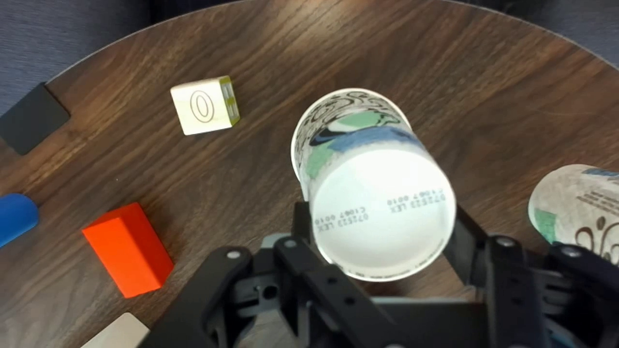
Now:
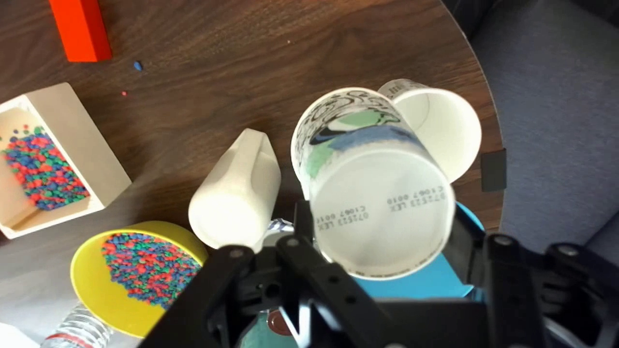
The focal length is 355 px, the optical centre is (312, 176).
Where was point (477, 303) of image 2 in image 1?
on the gripper
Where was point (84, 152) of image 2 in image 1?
out of view
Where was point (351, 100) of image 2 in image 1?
moved
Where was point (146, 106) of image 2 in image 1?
hidden
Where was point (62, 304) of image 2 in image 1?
out of view
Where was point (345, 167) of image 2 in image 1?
moved
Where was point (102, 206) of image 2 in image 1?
out of view
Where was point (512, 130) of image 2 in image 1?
hidden
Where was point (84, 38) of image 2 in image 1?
[139, 265]
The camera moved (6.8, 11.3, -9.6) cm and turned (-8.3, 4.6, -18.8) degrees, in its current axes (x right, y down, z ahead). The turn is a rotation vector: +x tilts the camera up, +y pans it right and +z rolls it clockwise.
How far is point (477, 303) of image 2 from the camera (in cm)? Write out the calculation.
Match in image 1: it moves with the camera, so can't triangulate
Depth by eye ≈ 9.6 cm
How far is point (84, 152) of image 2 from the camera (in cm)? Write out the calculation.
Match in image 1: out of view, so can't triangulate
Depth by eye ≈ 38.0 cm
